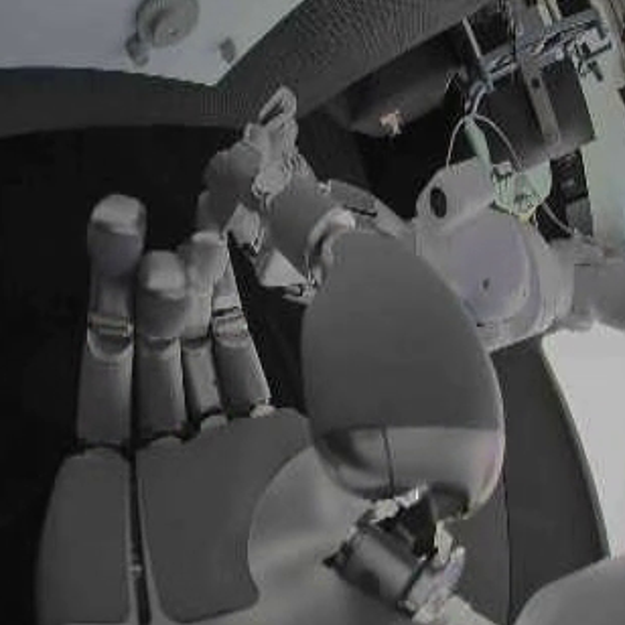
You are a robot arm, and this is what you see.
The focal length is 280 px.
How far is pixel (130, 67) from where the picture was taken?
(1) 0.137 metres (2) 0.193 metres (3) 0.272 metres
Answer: (2)
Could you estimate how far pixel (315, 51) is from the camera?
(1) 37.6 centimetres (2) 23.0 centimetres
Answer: (1)
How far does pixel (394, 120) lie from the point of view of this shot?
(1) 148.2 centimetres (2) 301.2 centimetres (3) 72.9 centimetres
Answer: (1)
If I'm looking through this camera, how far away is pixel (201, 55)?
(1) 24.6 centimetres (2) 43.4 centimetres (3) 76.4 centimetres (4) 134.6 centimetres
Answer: (1)
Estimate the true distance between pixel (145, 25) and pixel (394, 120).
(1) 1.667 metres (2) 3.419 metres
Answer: (1)
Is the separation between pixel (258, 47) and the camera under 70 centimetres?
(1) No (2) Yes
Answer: (2)
